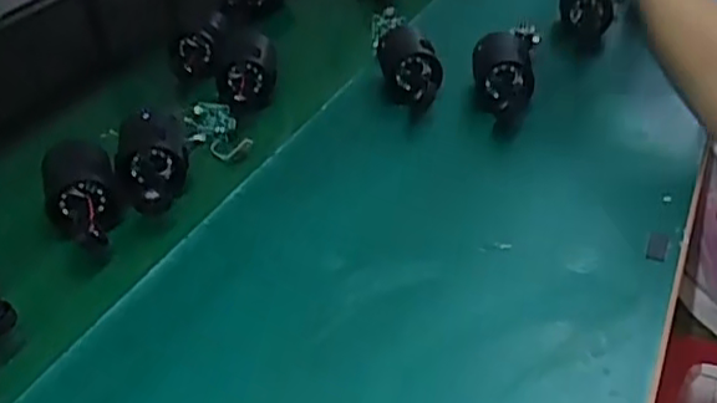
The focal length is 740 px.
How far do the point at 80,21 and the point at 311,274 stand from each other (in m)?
0.79

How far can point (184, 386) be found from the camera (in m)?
0.46

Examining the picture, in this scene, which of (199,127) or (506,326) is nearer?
(506,326)

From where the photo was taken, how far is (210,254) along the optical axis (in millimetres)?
563

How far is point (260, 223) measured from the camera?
1.960 ft

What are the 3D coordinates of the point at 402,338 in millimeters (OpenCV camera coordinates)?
(29, 89, 479)

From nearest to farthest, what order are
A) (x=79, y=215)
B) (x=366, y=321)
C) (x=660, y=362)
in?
(x=660, y=362) → (x=366, y=321) → (x=79, y=215)

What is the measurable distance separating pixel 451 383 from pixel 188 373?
0.17 m

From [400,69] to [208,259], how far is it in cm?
29.6

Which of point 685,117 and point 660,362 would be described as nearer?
point 660,362

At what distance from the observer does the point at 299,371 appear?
1.512ft

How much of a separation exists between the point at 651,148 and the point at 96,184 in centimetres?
49.2

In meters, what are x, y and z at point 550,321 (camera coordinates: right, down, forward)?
(0.125, 0.078, 0.482)

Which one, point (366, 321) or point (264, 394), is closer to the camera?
point (264, 394)

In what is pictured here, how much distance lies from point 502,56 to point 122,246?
388mm

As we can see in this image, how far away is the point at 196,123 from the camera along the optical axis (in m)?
0.73

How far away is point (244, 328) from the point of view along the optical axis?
1.653ft

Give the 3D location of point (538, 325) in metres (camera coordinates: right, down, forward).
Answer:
(0.117, 0.081, 0.480)

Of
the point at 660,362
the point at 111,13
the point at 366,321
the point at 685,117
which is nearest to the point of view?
the point at 660,362

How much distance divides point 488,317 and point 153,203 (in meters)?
0.27

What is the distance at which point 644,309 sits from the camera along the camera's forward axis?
0.49 metres

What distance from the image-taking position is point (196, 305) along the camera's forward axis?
52.9cm

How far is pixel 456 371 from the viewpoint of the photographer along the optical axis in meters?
0.46
